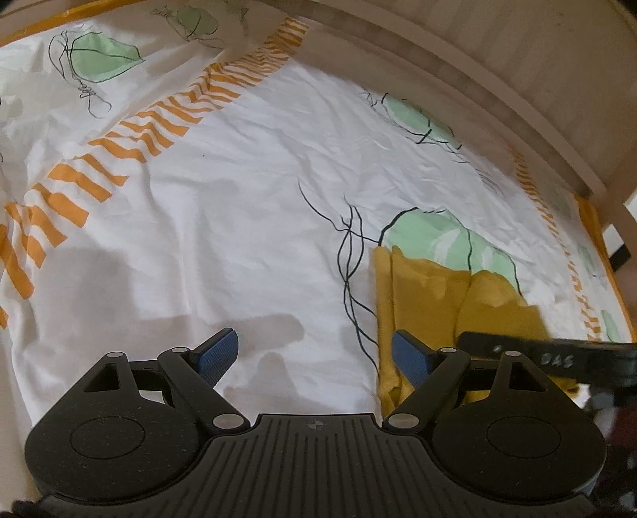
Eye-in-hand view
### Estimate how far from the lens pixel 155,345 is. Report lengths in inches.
6.0 inches

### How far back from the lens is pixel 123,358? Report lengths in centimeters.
8.1 centimeters

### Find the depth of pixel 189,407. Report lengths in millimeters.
65 millimeters

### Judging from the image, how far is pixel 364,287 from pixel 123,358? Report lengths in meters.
0.201 meters

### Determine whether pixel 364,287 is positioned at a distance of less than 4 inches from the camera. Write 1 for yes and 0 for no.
0

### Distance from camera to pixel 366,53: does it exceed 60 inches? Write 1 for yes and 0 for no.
0

